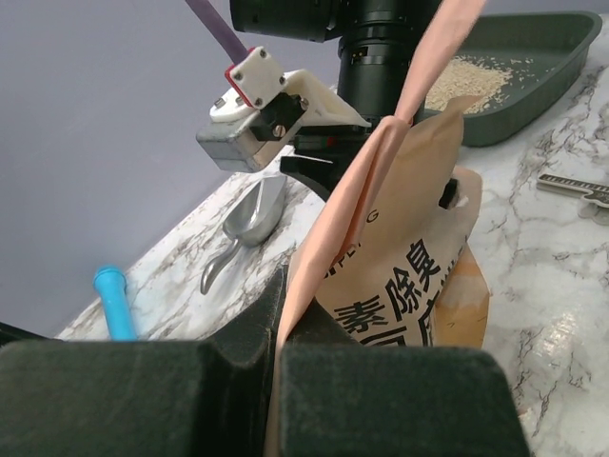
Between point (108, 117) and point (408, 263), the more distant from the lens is point (108, 117).
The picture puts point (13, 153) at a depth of 0.540 m.
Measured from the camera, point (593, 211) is 0.367 m away.
